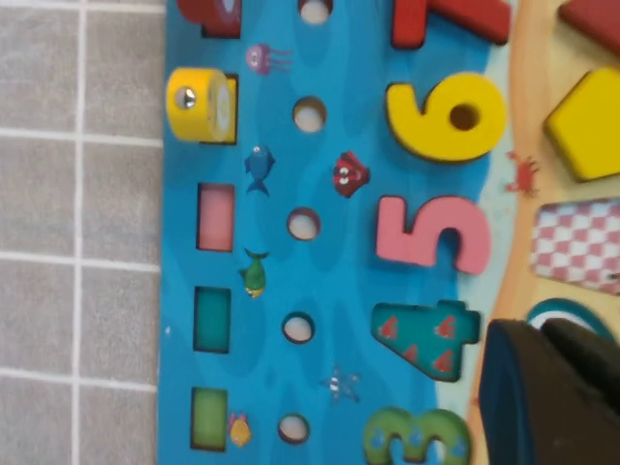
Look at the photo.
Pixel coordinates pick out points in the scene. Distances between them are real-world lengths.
**Question:** The spot at pixel column 434, row 420 is how far from the spot at pixel column 231, row 317? No need to be exact.
**Answer:** 0.08 meters

**Question:** What depth would a depth sensor at the camera report for the spot at pixel column 379, row 316? No need to be exact.
**Answer:** 0.21 meters

**Question:** distance camera the spot at pixel column 434, row 420
No need to be exact.
**Answer:** 0.22 meters

**Question:** distance from camera to the spot at pixel column 231, row 317? No need to be exact.
**Answer:** 0.22 meters

**Question:** How far does the camera sit from the spot at pixel column 330, row 342? No need to be exact.
**Answer:** 0.22 meters

